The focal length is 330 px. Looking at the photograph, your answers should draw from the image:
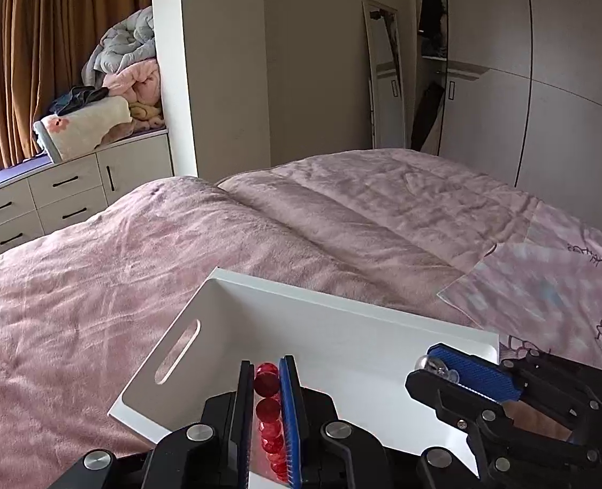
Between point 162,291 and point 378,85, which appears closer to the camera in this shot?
point 162,291

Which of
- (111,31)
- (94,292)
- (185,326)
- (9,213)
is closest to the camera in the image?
(185,326)

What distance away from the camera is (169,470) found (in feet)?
0.18

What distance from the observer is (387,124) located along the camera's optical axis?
2126 mm

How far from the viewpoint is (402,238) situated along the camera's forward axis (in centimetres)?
64.1

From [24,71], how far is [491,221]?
217.1cm

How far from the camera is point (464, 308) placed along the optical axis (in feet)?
1.39

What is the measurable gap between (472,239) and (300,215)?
1.259 feet

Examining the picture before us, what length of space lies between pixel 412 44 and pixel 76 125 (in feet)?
7.33

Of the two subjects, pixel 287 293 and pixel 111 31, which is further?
pixel 111 31

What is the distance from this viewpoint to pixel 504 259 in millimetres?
586

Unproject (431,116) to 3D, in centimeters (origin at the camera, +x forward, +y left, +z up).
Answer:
(227.5, -101.8, 100.5)

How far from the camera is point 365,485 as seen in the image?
55 millimetres

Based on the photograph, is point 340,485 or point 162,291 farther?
point 162,291

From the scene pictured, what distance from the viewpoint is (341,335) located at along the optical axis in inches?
12.01

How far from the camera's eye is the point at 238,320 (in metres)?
0.36

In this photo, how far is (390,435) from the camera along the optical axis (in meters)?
0.28

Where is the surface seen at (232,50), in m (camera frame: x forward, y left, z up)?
(1.201, 0.258, 0.833)

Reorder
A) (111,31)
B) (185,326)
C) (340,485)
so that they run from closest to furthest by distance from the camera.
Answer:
(340,485)
(185,326)
(111,31)

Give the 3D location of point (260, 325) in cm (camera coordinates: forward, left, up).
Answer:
(34.6, 4.3, -8.7)

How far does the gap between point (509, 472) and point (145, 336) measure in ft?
1.35

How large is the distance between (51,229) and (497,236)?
1745 mm

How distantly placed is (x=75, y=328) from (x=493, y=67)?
249.8 cm
